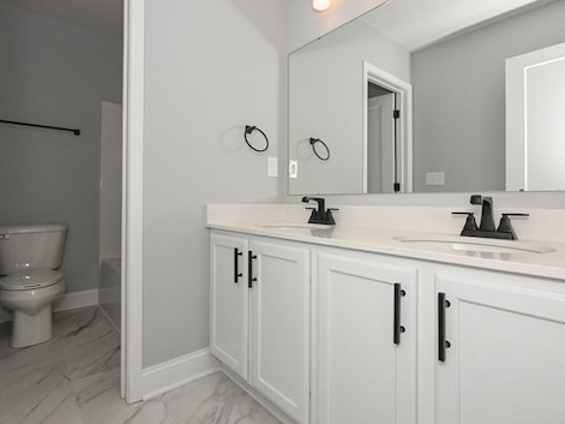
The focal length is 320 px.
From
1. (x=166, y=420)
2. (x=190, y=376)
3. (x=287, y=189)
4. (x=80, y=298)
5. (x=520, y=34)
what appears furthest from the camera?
(x=80, y=298)

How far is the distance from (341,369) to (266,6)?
1.98 m

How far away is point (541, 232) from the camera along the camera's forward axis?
1.09 m

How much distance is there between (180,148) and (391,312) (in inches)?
47.6

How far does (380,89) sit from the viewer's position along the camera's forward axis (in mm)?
1549

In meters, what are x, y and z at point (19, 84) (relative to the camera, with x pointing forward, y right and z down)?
(2.33, -2.01, -0.97)

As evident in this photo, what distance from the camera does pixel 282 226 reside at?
1732 mm

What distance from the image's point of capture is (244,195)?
1834 mm

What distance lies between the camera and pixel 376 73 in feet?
5.15

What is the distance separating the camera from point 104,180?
2762 mm

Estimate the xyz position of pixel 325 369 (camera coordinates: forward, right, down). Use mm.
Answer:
(1104, 141, 520)

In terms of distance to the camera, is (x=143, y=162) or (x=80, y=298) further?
(x=80, y=298)

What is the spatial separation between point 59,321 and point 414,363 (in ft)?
8.35

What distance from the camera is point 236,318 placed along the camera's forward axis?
1.49m

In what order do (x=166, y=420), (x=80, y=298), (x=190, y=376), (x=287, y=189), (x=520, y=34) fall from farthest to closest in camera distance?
1. (x=80, y=298)
2. (x=287, y=189)
3. (x=190, y=376)
4. (x=166, y=420)
5. (x=520, y=34)

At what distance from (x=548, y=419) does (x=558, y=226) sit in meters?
0.63

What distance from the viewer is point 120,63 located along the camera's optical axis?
9.35 feet

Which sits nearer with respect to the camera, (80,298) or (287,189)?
(287,189)

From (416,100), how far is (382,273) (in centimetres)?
89

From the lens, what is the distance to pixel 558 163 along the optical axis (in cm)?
107

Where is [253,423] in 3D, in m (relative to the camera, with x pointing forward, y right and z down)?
(1.37, -0.12, 0.87)

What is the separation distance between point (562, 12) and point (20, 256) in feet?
10.2
